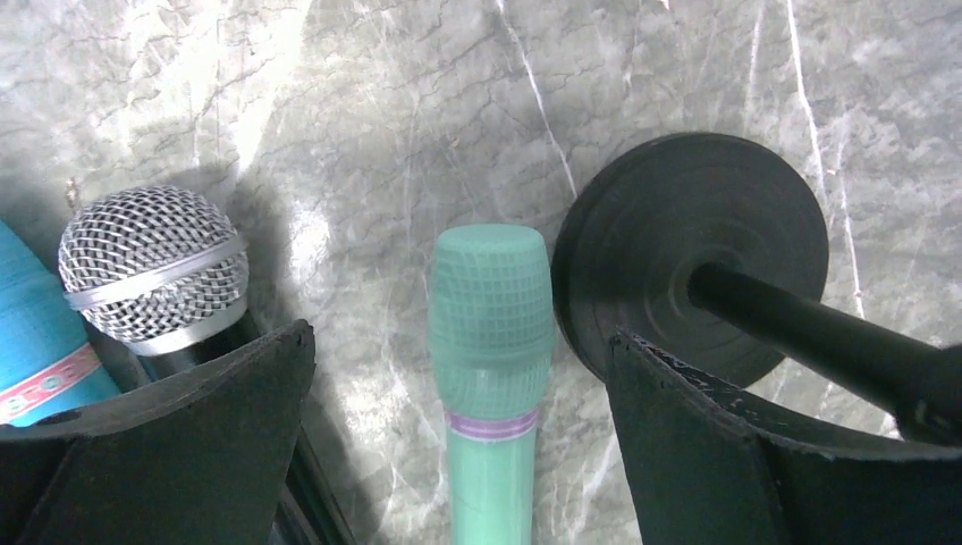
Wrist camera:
Query: What lateral correction lines the TCP up with the mint-green microphone seen at (490,342), in cm? Number only. Positive means left.
Result: -1.0
Query: What lateral correction lines the TCP up with the silver-grille black microphone seen at (153,278), in cm? Number only. Positive means left.
Result: 8.9
Query: What lateral correction lines the TCP up with the black round-base stand seen at (693,251), in cm? Number only. Positive means left.
Result: -8.4
